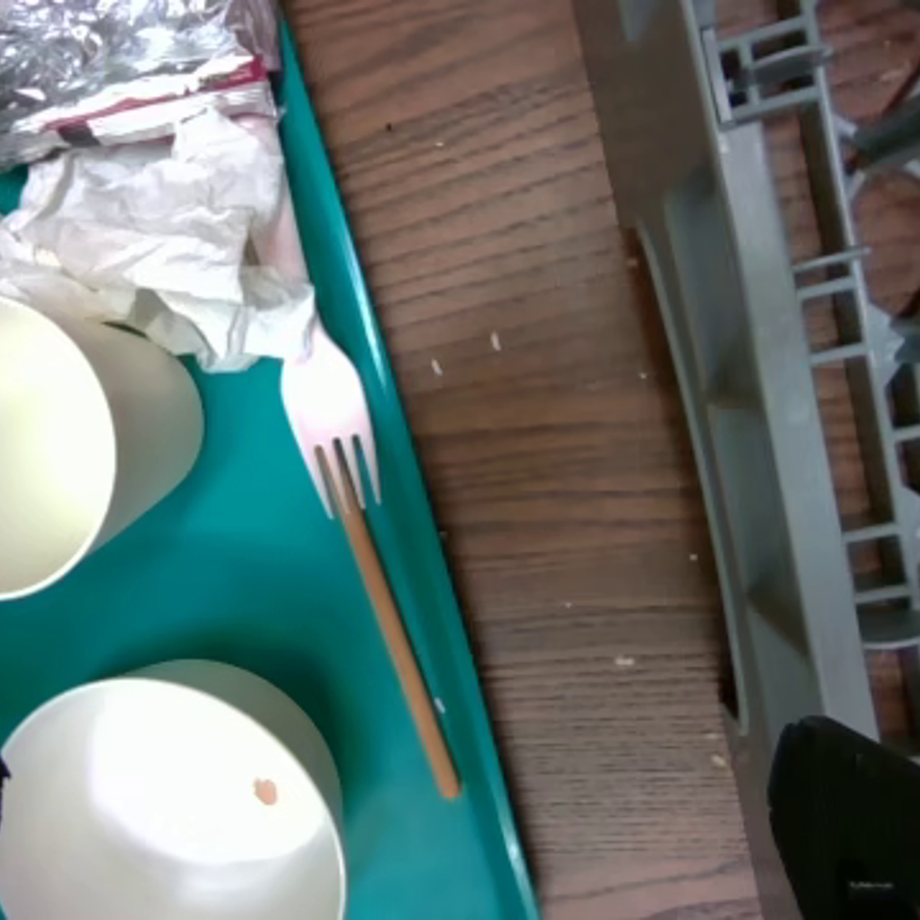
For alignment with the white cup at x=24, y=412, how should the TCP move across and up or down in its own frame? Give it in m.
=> It's 0.115 metres to the left and 0.025 metres down in the gripper's frame.
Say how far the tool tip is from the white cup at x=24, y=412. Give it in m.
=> 0.207 metres, roughly.
